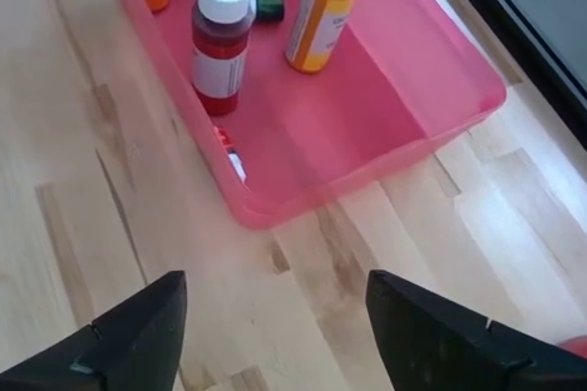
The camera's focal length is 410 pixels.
measured fingertip distance to the red tray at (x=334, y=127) = 22.2 cm
measured fingertip distance to the yellow bottle at (x=317, y=38) = 23.3 cm
